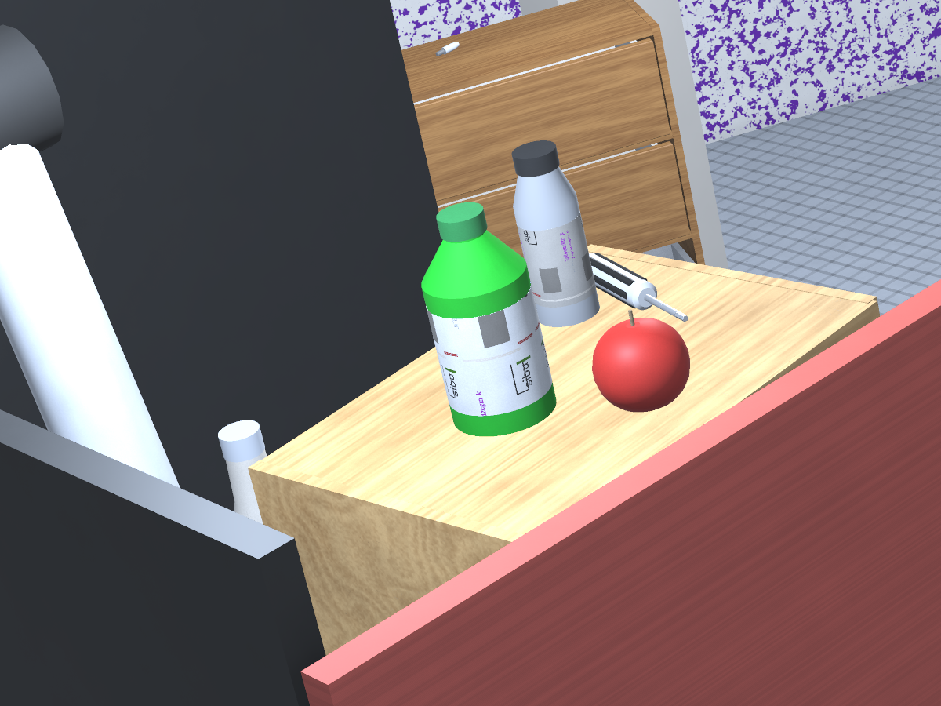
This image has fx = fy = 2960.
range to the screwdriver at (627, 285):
1.99 m
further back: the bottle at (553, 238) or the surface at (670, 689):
The bottle at (553, 238)
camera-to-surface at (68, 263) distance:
1.83 m
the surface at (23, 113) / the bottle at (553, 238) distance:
0.37 m
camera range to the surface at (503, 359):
1.85 m
